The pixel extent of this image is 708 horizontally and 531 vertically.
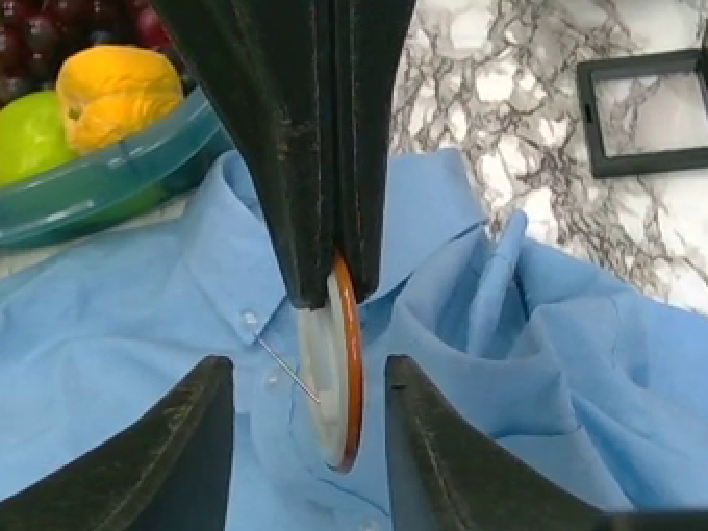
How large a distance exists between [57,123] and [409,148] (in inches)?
7.29

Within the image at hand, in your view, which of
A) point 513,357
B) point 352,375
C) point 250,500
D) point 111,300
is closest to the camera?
point 352,375

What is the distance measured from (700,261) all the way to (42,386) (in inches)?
12.75

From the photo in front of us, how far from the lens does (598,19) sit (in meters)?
0.47

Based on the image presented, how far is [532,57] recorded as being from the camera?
0.46 m

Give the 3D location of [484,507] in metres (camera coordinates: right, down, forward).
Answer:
(0.013, 0.024, 0.080)

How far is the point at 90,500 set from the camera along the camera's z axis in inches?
3.26

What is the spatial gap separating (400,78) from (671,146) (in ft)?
0.50

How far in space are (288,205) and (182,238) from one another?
30.9 cm

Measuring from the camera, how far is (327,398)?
0.14 metres

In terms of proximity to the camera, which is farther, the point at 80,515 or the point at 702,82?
the point at 702,82

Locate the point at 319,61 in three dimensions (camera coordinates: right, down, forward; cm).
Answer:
(-0.5, -2.9, 11.7)

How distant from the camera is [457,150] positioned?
414 millimetres

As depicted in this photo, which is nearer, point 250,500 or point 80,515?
point 80,515

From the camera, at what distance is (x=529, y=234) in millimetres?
413

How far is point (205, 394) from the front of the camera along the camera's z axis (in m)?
0.12

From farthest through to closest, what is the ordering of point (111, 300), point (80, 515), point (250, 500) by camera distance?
point (111, 300)
point (250, 500)
point (80, 515)

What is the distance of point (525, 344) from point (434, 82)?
247mm

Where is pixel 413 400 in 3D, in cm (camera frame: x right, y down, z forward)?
(0.8, 1.9, 11.6)

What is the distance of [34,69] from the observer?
1.452ft

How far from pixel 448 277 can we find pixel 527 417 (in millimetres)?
99

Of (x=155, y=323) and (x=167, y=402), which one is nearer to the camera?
(x=167, y=402)

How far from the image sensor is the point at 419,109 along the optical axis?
45.9 centimetres
